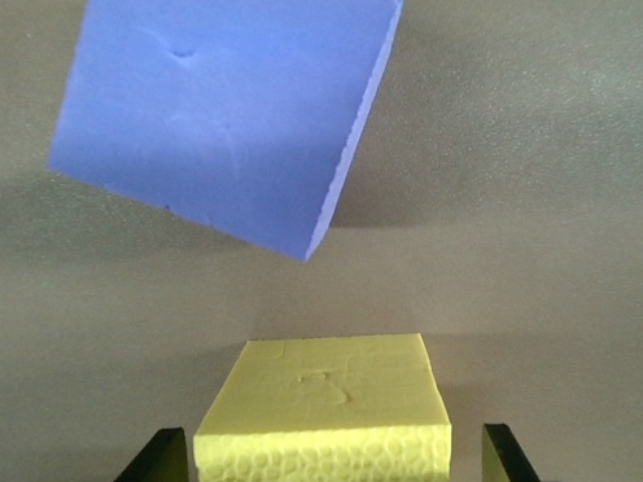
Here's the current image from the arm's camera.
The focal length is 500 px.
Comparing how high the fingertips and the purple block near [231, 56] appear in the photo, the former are lower.
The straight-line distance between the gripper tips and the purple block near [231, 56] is 12 cm.
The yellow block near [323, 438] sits 5 cm from the gripper's fingertips.
